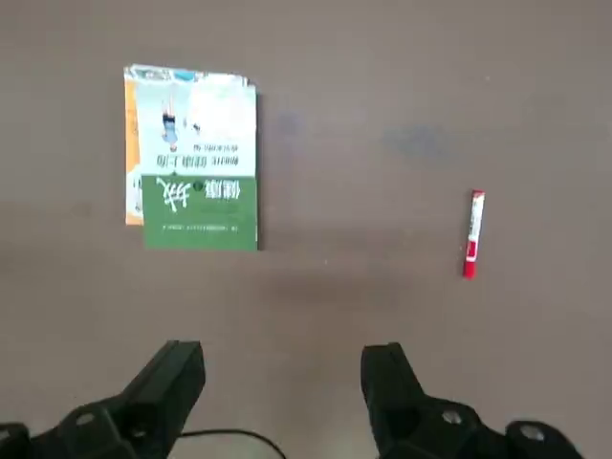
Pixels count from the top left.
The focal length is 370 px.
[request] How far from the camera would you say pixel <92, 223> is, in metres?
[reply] 0.604
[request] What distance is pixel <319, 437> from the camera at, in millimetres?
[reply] 664
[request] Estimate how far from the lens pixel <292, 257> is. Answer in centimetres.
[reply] 60.5
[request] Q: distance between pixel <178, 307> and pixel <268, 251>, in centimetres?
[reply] 18.3
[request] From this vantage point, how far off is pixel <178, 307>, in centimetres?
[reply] 62.6
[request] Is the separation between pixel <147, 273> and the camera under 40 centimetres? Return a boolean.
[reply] False
